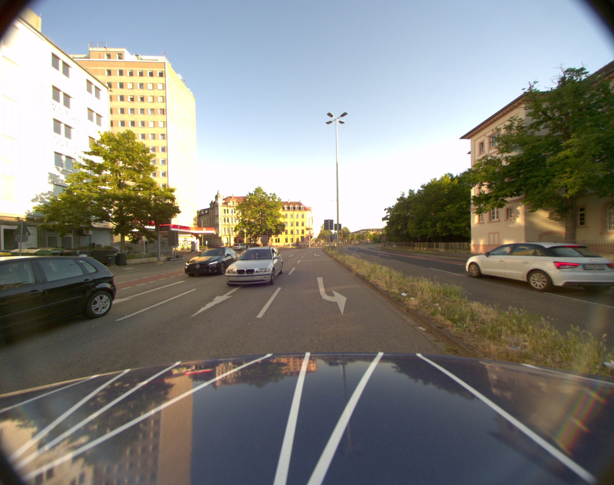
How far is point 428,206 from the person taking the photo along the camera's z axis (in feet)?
106

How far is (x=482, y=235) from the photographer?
21.7 meters

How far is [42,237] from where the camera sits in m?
17.2

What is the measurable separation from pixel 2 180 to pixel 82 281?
65.8 ft

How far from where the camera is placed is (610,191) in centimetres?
1505

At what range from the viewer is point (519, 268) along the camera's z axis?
6.72m

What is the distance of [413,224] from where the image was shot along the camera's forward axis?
111 feet

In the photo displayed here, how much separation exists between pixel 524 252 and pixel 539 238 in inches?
622

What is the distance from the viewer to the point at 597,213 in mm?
15705

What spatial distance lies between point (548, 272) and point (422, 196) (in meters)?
29.3

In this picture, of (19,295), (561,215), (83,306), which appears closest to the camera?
(19,295)

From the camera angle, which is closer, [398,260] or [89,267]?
[89,267]

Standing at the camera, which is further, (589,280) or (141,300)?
(141,300)

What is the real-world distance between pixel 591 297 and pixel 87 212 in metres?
24.1

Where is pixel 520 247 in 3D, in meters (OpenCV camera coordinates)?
(17.47, 0.25, 17.79)

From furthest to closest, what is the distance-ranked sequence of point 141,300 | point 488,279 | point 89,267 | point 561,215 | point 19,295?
1. point 561,215
2. point 488,279
3. point 141,300
4. point 89,267
5. point 19,295

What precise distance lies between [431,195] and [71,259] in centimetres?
3823

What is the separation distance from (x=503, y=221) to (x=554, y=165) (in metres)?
6.94

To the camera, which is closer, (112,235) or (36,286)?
(36,286)

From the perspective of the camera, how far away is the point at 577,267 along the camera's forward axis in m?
5.32

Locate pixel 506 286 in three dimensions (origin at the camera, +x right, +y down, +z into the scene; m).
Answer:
(6.95, 1.46, 7.54)

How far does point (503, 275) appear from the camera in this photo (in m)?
7.33

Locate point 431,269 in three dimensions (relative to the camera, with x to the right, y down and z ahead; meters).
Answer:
(6.94, 1.38, 12.18)
